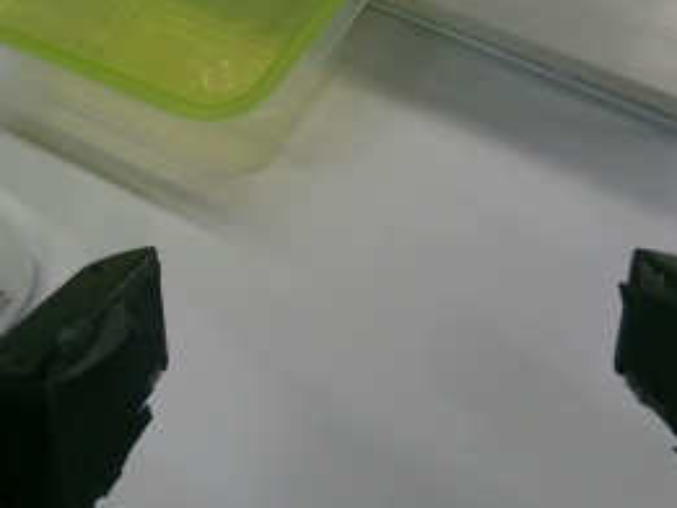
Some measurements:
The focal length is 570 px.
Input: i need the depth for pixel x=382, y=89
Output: ~247 millimetres
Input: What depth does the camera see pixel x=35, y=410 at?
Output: ~63 millimetres
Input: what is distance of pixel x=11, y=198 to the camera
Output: ~232 millimetres
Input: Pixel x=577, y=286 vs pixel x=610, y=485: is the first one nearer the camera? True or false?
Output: false
